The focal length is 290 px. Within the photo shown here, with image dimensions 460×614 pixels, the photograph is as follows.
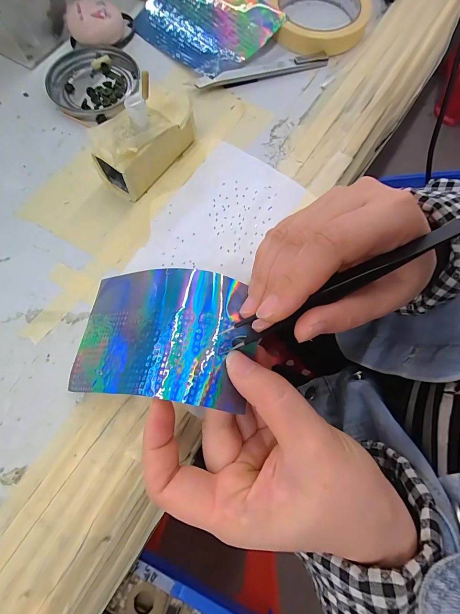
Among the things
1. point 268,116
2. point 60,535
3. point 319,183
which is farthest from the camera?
point 268,116

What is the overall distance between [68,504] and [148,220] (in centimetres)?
18.9

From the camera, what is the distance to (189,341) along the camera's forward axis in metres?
0.152

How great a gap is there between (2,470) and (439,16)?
1.742ft

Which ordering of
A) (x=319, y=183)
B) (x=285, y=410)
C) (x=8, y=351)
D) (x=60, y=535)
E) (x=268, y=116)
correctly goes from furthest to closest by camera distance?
(x=268, y=116)
(x=319, y=183)
(x=8, y=351)
(x=60, y=535)
(x=285, y=410)

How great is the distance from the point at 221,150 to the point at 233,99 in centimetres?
5.9

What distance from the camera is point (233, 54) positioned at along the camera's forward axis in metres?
0.268

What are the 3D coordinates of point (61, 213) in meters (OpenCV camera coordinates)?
(-0.130, -0.072, 0.224)

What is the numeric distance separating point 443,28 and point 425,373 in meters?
0.341

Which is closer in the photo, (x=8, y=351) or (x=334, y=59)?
(x=8, y=351)

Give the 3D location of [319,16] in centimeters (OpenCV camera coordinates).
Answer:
(9.7, -31.6, 31.5)

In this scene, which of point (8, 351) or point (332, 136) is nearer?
point (8, 351)

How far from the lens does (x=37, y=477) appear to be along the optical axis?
0.168 meters

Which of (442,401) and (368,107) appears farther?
(368,107)

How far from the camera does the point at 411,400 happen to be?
0.254 meters

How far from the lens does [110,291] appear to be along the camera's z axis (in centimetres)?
19.6

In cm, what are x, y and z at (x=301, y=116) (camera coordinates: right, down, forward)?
(6.3, -16.8, 25.7)

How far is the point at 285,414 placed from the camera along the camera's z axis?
0.129 metres

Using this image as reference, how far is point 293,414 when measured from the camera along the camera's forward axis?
0.426ft

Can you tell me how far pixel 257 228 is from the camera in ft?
0.728

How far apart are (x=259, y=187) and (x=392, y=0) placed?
0.889 feet

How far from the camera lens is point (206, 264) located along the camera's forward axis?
213 mm

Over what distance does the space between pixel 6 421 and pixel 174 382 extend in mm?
123
